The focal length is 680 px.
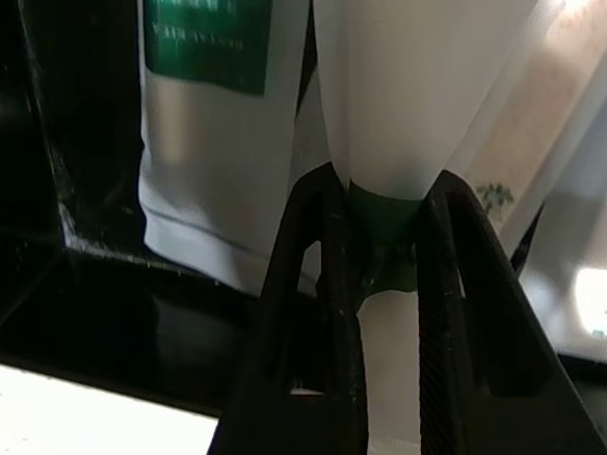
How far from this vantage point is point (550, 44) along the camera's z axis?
12.5cm

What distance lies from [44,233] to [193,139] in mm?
62

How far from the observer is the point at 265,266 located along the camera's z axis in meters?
0.171

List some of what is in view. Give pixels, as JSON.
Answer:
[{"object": "slim sachet", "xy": [423, 25]}]

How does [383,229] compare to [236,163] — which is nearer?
[383,229]

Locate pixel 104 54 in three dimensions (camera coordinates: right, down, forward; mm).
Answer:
(-47, -41, 160)

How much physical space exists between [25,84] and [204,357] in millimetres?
80

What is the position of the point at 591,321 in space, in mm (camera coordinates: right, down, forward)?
(69, 22, 161)

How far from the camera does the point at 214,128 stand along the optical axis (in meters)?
0.148

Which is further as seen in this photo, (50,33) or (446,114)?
(50,33)

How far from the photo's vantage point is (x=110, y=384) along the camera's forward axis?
16.7cm

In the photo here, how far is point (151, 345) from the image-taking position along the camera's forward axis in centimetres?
17.7

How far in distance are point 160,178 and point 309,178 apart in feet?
0.177

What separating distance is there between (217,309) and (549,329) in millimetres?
87

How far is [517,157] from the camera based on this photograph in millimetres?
142

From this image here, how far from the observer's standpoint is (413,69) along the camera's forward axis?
9.9cm

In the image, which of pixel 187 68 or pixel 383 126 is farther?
pixel 187 68

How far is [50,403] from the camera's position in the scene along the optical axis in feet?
0.875
